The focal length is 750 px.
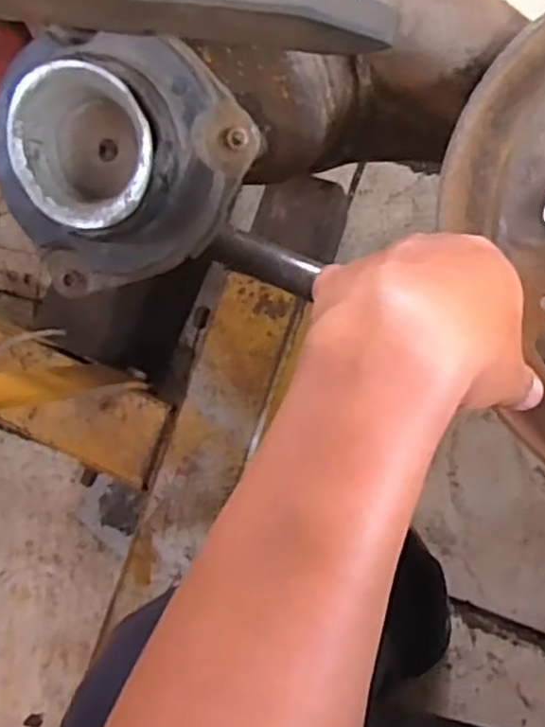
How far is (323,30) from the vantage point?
0.33 meters

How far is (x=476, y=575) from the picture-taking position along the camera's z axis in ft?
2.28

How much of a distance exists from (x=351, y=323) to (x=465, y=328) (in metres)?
0.04

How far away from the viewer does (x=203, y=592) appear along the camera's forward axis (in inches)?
9.36

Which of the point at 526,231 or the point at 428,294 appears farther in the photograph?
the point at 526,231

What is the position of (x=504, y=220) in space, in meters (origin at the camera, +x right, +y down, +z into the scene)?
(0.121, -0.074, 0.380)

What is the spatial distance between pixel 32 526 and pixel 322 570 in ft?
2.01

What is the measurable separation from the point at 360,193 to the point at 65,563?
1.564 feet

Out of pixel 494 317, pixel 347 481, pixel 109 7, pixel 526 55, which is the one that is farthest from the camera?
pixel 526 55

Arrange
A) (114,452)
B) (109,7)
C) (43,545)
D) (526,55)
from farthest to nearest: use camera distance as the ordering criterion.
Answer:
1. (43,545)
2. (114,452)
3. (526,55)
4. (109,7)

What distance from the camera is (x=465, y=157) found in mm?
397

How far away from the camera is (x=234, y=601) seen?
0.748 feet

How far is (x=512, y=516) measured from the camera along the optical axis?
0.70 meters

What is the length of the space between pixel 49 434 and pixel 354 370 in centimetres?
45.7

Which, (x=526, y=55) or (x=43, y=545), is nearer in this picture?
(x=526, y=55)

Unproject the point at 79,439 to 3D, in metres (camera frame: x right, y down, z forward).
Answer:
(-0.156, 0.063, 0.626)

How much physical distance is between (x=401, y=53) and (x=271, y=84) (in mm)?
74

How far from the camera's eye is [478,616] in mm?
691

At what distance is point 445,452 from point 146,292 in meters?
0.32

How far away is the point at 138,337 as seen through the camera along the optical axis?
0.70 meters

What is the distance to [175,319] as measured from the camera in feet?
2.46

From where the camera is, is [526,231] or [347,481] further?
[526,231]

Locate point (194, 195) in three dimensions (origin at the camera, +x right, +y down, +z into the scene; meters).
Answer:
(-0.039, -0.085, 0.389)
